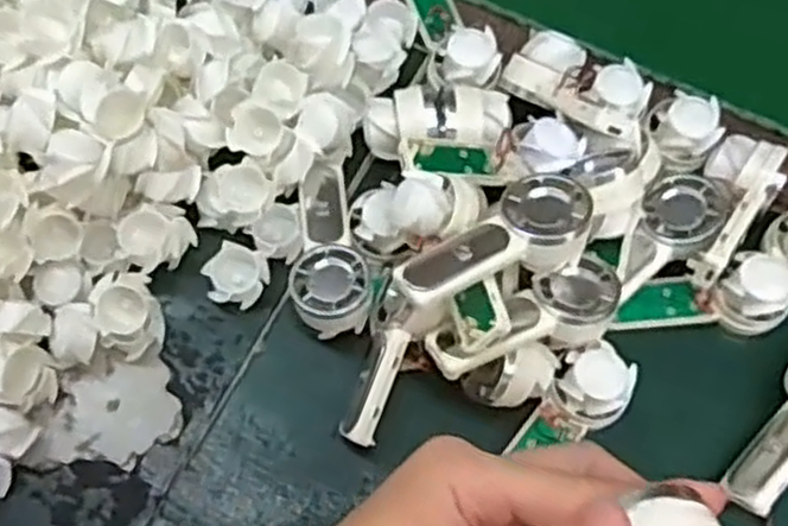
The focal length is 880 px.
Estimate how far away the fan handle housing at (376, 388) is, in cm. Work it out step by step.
Edges: (398, 328), (354, 447)
True size ≈ 6.0 cm
Size in pixels = √((398 - 354)² + (447 - 328)²) = 127 px
Distance = focal length × true size / size in pixels = 880 × 6.0 / 127 = 41.6 cm
